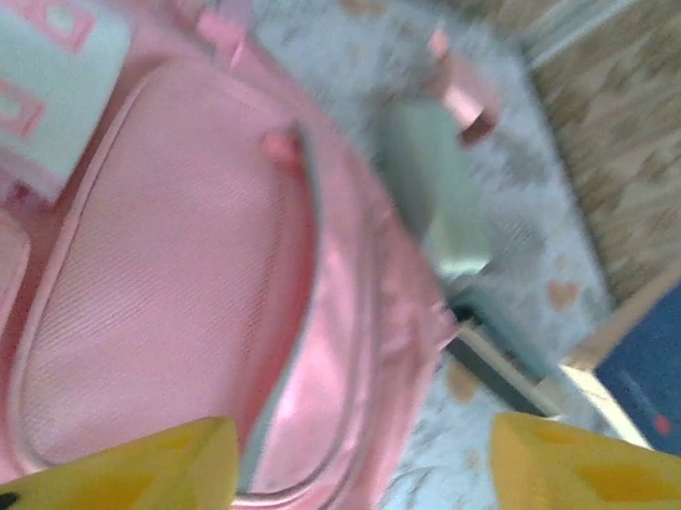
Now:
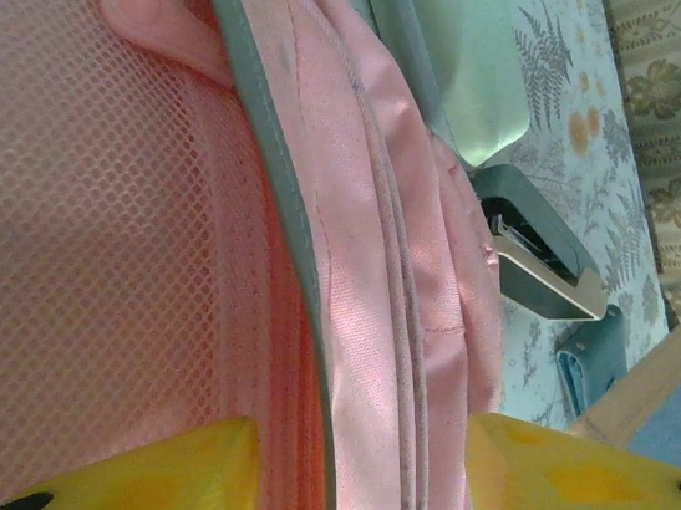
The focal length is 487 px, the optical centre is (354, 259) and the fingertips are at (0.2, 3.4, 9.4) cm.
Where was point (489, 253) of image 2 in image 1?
[434, 304]
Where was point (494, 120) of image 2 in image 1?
[457, 248]
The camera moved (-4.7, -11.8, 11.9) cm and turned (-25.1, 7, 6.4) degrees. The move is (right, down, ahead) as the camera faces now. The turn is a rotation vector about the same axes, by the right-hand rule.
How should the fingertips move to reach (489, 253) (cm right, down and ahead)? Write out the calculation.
Same point in image 1: (434, 304)
Lens distortion: small
With the camera's turn undone = (434, 304) rotated by (25.1, -7, -6.4) degrees = (368, 78)
Parallax in y = 78 − 253 = -175 px
Pixels from centre = 78 − 259 = -181 px
Depth = (focal length × move down − pixels from centre × move ahead) / parallax = (487 × (-11.8) − (-181) × 11.9) / (-175) = (-5746.6 − (-2153.9)) / (-175) = -3592.7 / (-175) = 20.5 cm
Right of the camera = (x − centre x) × depth / focal length = (489 − 354) × 20.5 / 487 = 5.7 cm
Down from the camera = (y − centre y) × depth / focal length = (253 − 259) × 20.5 / 487 = -0.3 cm
Offset = (right, down, depth) − fingertips = (5.7, -0.3, 20.5) − (0.2, 3.4, 9.4) = (5.5, -3.7, 11.1) cm
Between the fingers? no
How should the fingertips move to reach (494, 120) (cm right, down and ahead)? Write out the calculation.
Same point in image 1: (457, 248)
Lens distortion: small
With the camera's turn undone = (457, 248) rotated by (25.1, -7, -6.4) degrees = (389, 10)
Parallax in y = 10 − 120 = -110 px
Pixels from centre = 10 − 259 = -249 px
Depth = (focal length × move down − pixels from centre × move ahead) / parallax = (487 × (-11.8) − (-249) × 11.9) / (-110) = (-5746.6 − (-2963.1)) / (-110) = -2783.5 / (-110) = 25.3 cm
Right of the camera = (x − centre x) × depth / focal length = (494 − 354) × 25.3 / 487 = 7.3 cm
Down from the camera = (y − centre y) × depth / focal length = (120 − 259) × 25.3 / 487 = -7.2 cm
Offset = (right, down, depth) − fingertips = (7.3, -7.2, 25.3) − (0.2, 3.4, 9.4) = (7.1, -10.6, 15.9) cm
Between the fingers? no
